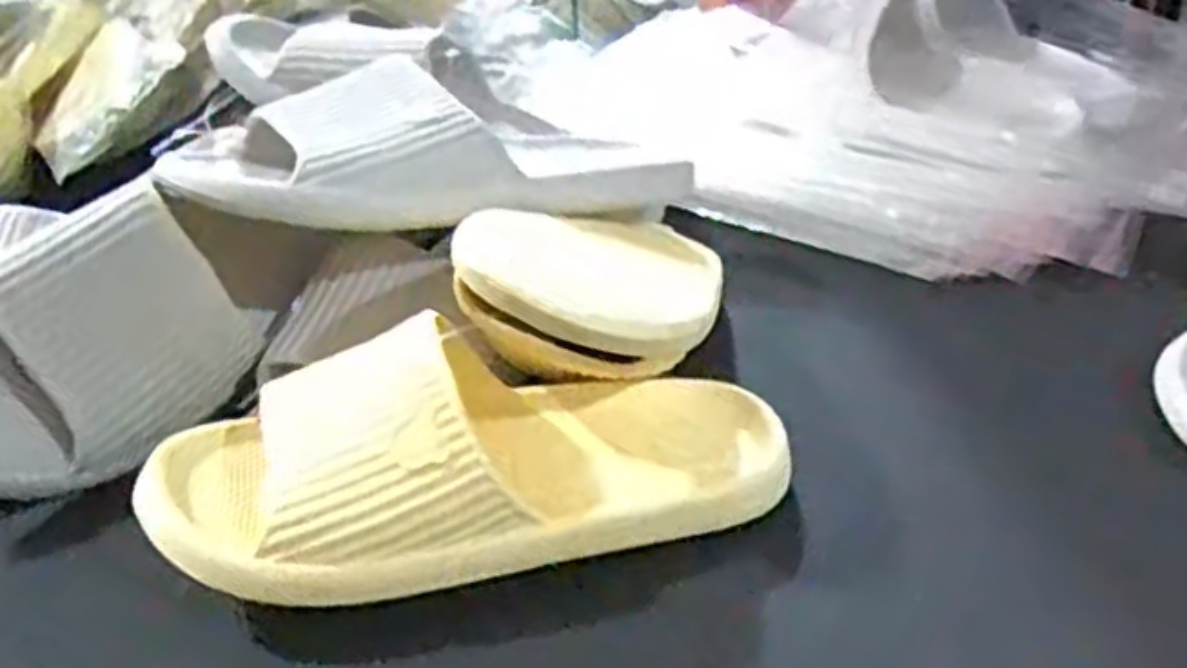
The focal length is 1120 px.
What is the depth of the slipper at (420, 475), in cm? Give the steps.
Opposite edges: (147, 538), (771, 405)
Real span across the line of sight ≈ 26.4 cm
Span in pixels = √((771 - 147)² + (538 - 405)²) = 638 px
Depth = focal length · real span / span in pixels = 1120 · 26.4 / 638 = 46.3 cm
